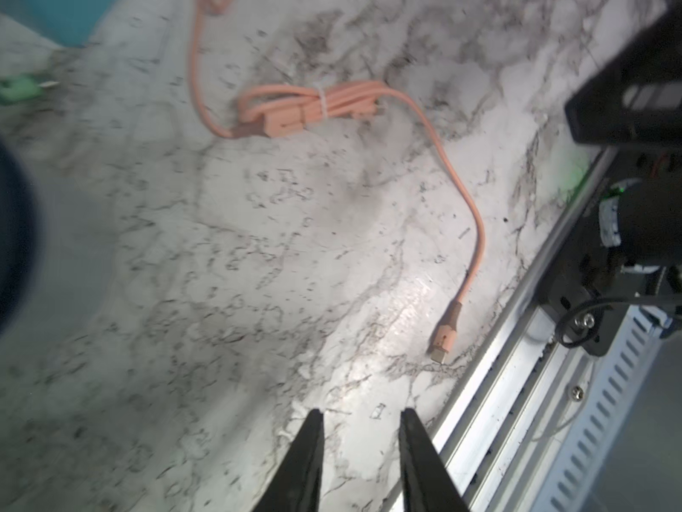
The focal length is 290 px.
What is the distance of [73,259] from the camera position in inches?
5.52

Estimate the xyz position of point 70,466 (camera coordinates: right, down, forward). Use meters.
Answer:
(-0.121, 0.088, 0.133)

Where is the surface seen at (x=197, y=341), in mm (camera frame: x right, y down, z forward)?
(-72, 41, 149)

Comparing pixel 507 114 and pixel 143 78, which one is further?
pixel 507 114

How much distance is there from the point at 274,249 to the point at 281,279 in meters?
0.016

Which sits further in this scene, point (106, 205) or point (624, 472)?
point (624, 472)

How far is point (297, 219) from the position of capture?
16.6 cm

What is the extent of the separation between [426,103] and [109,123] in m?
0.182

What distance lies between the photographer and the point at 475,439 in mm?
179

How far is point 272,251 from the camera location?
0.162m

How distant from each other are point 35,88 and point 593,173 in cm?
35.2

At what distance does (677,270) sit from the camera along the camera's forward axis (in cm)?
23.4

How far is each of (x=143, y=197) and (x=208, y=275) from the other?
1.89 inches

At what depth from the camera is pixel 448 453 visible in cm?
17.5

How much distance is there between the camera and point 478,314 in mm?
190

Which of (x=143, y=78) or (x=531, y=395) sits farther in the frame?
(x=531, y=395)

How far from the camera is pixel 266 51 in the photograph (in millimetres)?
170

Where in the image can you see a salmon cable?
[314,109]
